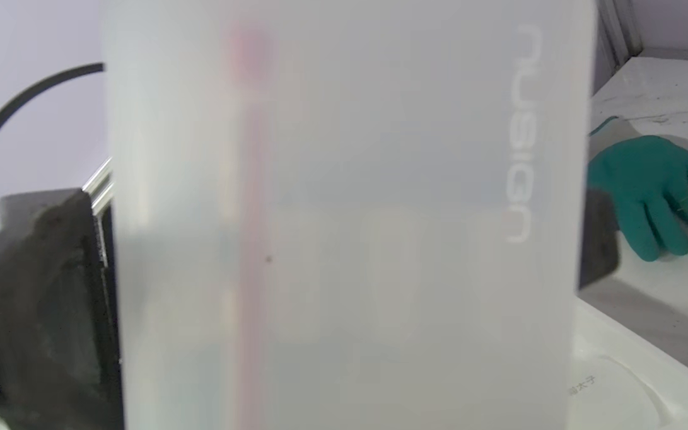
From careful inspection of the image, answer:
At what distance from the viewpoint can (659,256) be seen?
422 mm

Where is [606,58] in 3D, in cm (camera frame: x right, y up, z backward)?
(39.6, 21.4, -68.2)

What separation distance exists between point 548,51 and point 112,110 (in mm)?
59

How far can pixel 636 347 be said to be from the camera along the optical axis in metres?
0.335

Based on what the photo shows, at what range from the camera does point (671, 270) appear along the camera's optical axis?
419 mm

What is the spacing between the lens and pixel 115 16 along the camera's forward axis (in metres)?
0.060

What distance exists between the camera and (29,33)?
465 mm

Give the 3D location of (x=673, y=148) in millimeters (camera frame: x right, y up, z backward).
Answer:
(352, 63, -476)

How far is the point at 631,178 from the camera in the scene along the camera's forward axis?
484mm

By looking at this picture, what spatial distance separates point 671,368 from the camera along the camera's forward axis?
308 mm

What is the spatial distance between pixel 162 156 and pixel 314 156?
0.067ft

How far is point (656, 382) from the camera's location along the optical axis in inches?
13.06

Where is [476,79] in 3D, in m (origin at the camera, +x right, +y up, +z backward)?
(0.017, 0.016, -0.058)

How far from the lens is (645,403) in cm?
33.6

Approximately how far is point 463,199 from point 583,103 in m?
0.020

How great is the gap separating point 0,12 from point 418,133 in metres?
0.570

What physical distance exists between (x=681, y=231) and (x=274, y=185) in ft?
1.600
